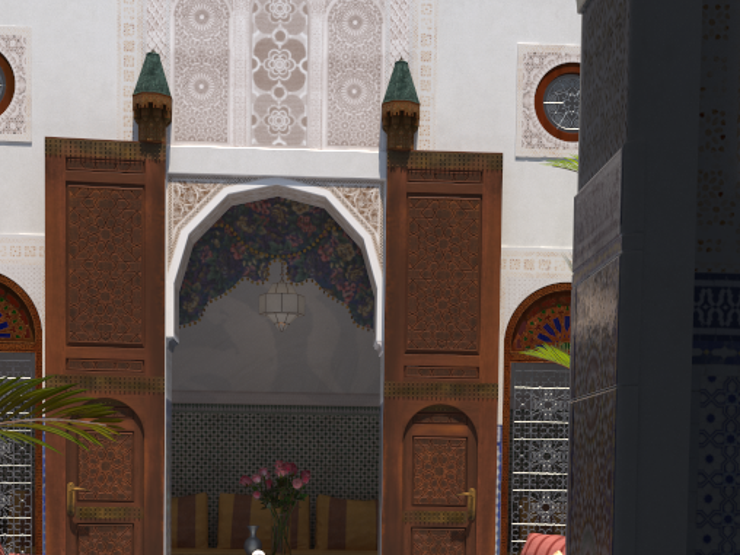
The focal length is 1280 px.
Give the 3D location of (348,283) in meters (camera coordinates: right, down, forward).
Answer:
(-0.11, 0.04, 6.81)

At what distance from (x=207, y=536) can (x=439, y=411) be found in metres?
2.63

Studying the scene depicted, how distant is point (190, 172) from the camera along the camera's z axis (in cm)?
655

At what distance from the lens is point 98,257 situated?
6.39 meters

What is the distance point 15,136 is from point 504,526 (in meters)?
3.08

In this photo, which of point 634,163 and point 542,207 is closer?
point 634,163

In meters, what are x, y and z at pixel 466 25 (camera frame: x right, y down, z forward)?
(0.48, -1.21, 6.75)

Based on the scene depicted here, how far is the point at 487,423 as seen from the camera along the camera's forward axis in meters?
6.38

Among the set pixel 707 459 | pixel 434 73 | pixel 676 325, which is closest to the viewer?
pixel 676 325

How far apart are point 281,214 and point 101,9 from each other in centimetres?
129

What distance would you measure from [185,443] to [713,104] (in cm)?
707

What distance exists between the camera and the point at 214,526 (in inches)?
337

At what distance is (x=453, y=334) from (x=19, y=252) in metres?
2.17

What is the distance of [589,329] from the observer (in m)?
1.73

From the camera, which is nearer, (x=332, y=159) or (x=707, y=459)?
(x=707, y=459)

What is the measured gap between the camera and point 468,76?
671 cm

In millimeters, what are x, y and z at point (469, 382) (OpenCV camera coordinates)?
(497, 517, 6405)

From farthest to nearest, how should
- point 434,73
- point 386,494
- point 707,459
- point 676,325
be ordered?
point 434,73, point 386,494, point 707,459, point 676,325

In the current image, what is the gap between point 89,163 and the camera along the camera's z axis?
645 centimetres

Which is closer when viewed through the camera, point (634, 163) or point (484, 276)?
point (634, 163)

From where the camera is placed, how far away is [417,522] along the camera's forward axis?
20.7 ft

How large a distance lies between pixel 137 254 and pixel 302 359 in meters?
2.52

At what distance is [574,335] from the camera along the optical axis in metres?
1.83
